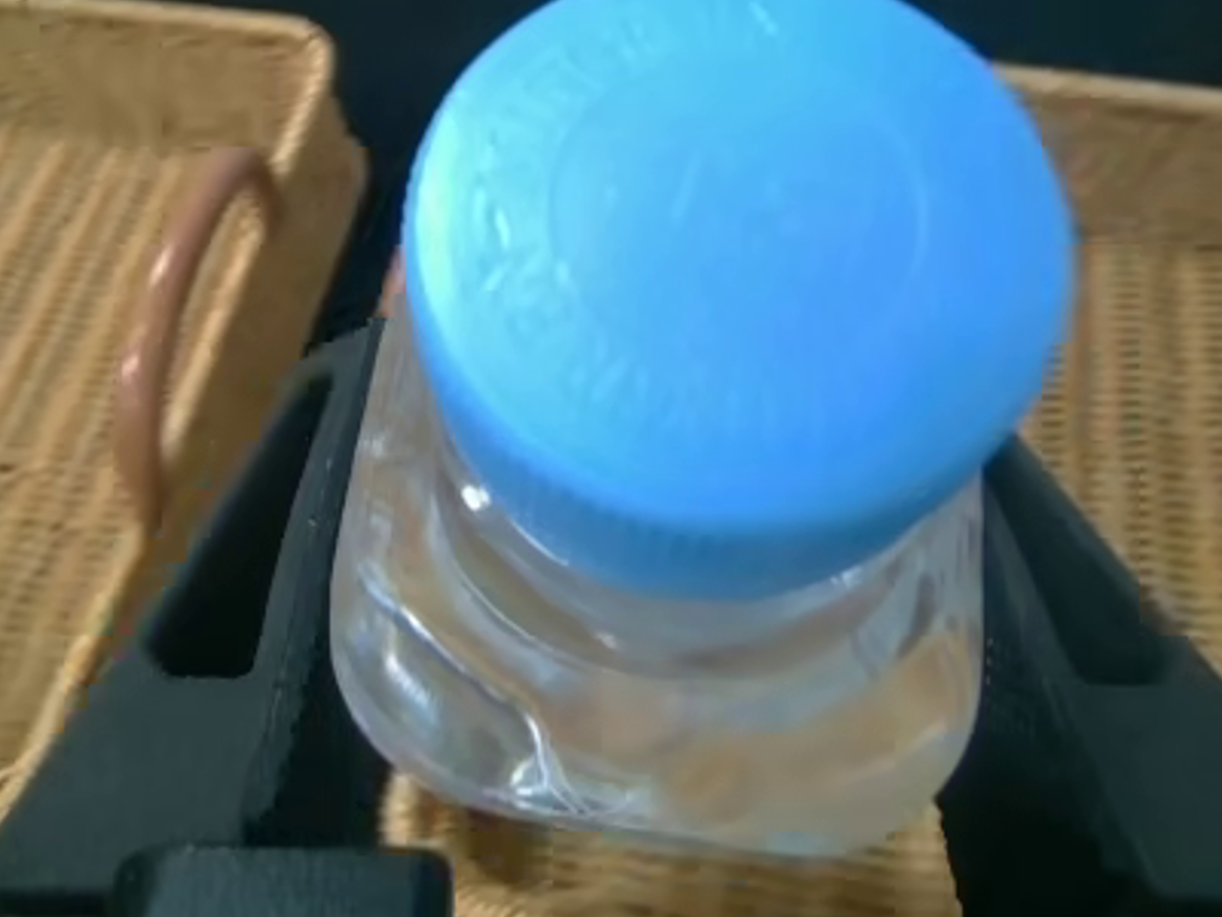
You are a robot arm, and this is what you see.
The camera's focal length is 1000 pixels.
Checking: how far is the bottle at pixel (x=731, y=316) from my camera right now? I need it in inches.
About 2.7 inches.
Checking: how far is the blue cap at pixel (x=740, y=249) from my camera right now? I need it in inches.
About 2.8 inches.
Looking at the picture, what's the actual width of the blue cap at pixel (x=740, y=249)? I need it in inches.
About 2.0 inches.
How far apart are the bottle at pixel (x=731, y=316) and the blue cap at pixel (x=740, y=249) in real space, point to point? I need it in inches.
About 0.2 inches.
